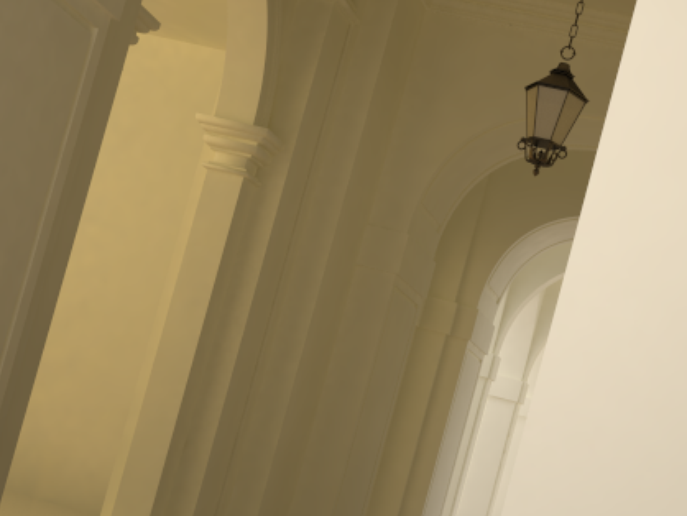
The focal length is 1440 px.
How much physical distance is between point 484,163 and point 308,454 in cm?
376

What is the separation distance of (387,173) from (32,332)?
6184 mm

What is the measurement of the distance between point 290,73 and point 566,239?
7652 millimetres

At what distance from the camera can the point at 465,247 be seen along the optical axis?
19.2m

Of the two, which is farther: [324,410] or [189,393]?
[324,410]

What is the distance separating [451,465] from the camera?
65.1 ft

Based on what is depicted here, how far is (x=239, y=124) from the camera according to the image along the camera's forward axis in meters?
13.0

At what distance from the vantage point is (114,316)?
20347 mm

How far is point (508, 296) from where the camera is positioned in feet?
79.9

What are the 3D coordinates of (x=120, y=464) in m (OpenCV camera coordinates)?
(-2.02, 1.88, 13.20)

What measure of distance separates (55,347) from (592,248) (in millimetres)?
19812

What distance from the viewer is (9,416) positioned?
9.43 metres

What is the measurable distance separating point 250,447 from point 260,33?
3832mm

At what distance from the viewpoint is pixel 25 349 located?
9459mm

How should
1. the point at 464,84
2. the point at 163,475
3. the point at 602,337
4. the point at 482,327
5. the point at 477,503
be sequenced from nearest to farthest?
the point at 602,337, the point at 163,475, the point at 464,84, the point at 482,327, the point at 477,503

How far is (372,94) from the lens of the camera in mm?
14145

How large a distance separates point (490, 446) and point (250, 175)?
1566 centimetres

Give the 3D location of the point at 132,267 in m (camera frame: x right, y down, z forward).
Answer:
(-2.92, 0.15, 20.43)

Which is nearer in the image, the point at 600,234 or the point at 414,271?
the point at 600,234

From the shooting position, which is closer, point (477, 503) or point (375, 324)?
point (375, 324)

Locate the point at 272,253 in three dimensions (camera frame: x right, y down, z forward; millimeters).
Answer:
(-650, -27, 13437)

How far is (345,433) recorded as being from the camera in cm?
1456

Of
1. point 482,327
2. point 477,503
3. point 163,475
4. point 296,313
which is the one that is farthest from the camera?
point 477,503
